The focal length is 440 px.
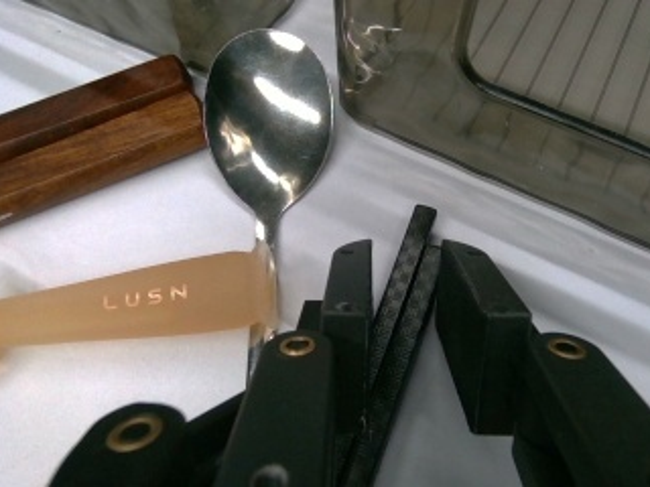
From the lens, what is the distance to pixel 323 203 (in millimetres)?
125

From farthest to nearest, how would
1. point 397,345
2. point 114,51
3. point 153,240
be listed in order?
point 114,51 > point 153,240 > point 397,345

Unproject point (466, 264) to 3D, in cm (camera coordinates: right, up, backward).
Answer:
(2.7, -0.4, -8.2)

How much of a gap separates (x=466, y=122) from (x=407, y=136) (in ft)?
0.071

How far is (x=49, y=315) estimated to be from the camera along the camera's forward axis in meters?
0.103

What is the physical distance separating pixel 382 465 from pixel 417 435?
0.047ft

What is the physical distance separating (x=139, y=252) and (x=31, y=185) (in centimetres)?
3.4

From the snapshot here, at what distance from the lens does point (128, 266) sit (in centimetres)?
11.9

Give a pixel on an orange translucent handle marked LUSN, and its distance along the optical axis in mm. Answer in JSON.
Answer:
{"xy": [114, 305], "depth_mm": 100}

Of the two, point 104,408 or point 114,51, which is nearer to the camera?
point 104,408

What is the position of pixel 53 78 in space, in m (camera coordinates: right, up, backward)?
(-0.088, 0.054, -0.151)

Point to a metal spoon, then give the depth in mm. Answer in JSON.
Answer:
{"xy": [271, 112], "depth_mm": 122}

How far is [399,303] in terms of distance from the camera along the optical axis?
9.2 cm

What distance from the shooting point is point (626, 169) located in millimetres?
92

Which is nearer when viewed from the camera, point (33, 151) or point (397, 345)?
point (397, 345)

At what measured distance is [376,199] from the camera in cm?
12.4

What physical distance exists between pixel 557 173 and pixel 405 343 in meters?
0.058

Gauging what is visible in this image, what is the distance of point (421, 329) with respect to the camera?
0.090 meters

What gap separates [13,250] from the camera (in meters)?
0.126
